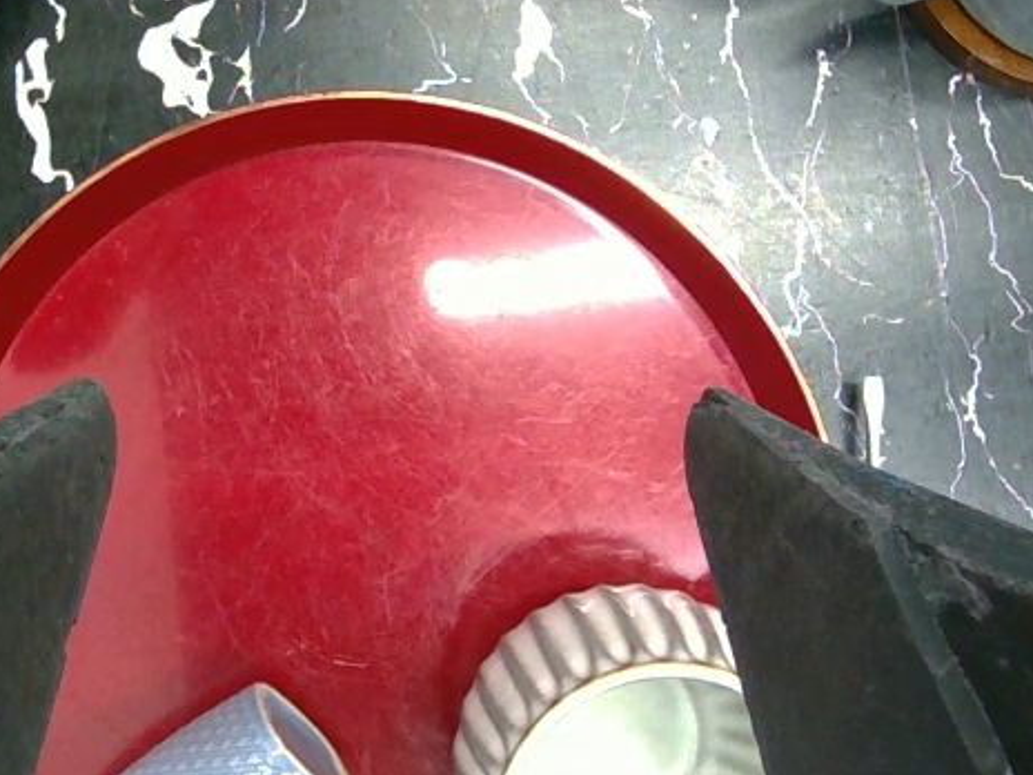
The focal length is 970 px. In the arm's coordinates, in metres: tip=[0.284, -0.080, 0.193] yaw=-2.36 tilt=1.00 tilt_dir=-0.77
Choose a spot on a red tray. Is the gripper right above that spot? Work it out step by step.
Red tray: pixel (399, 321)
Going straight down, the gripper lands at: (424, 403)
Error right in the image ≈ -0.008 m
Error up in the image ≈ 0.028 m
Image right, in the arm's axes = (cos(yaw), sin(yaw)) = (cos(-2.36), sin(-2.36)) = (-0.710, -0.704)
Image up, in the arm's axes = (-sin(yaw), cos(yaw)) = (0.704, -0.710)
Move = error right × image right + error up × image up = -0.008 × (-0.710, -0.704) + 0.028 × (0.704, -0.710) = (0.025, -0.014) m
New position = tip + move = (0.284, -0.080) + (0.025, -0.014) = (0.309, -0.094) m
Length of the move = √(0.025² + (-0.014)²) = 0.029 m
Lined up (within 0.02 m)? 0.029 ≥ 0.02, so no
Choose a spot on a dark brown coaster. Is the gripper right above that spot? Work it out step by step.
Dark brown coaster: pixel (969, 45)
Going straight down, the gripper lands at: (424, 403)
Error right in the image ≈ 0.183 m
Error up in the image ≈ 0.117 m
Image right, in the arm's axes = (cos(yaw), sin(yaw)) = (cos(-2.36), sin(-2.36)) = (-0.710, -0.704)
Image up, in the arm's axes = (-sin(yaw), cos(yaw)) = (0.704, -0.710)
Move = error right × image right + error up × image up = 0.183 × (-0.710, -0.704) + 0.117 × (0.704, -0.710) = (-0.048, -0.212) m
New position = tip + move = (0.284, -0.080) + (-0.048, -0.212) = (0.236, -0.292) m
Length of the move = √((-0.048)² + (-0.212)²) = 0.217 m
Lined up (within 0.02 m)? 0.217 ≥ 0.02, so no
